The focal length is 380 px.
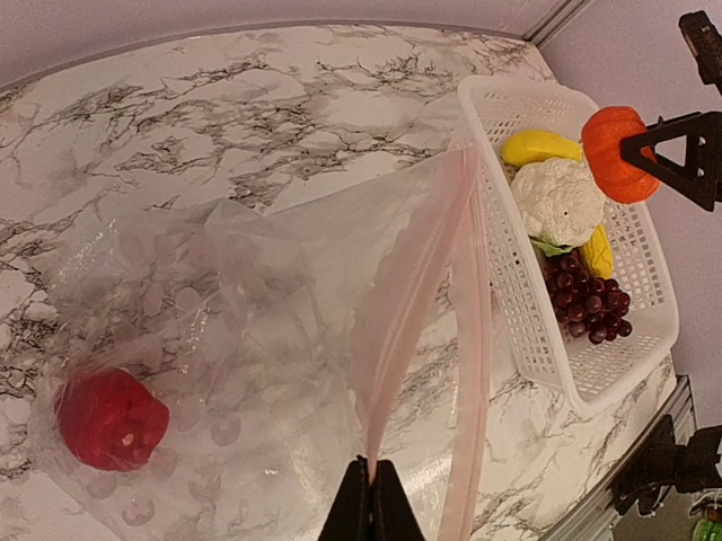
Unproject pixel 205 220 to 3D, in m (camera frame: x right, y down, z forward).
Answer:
(-0.144, -0.051, 0.316)

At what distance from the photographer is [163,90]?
32.7 centimetres

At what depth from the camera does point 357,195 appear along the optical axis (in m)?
0.37

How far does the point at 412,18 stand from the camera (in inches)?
19.43

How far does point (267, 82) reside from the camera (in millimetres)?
371

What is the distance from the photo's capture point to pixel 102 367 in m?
0.25

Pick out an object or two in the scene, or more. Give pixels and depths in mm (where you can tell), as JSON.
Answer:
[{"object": "white lattice basket", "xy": [530, 338], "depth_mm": 340}, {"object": "clear zip-top bag", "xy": [260, 338]}, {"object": "red pepper", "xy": [111, 418], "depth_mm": 217}]

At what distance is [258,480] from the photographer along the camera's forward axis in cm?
27.9

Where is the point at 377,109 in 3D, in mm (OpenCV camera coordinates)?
(11, -194, 411)

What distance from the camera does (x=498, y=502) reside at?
1.136 ft

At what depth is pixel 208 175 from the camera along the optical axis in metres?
0.33

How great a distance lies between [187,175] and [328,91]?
185mm

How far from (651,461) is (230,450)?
22.64 inches

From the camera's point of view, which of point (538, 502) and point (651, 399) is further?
point (651, 399)

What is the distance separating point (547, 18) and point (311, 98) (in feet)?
1.73

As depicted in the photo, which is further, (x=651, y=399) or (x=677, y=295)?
(x=677, y=295)

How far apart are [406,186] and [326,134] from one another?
0.331ft
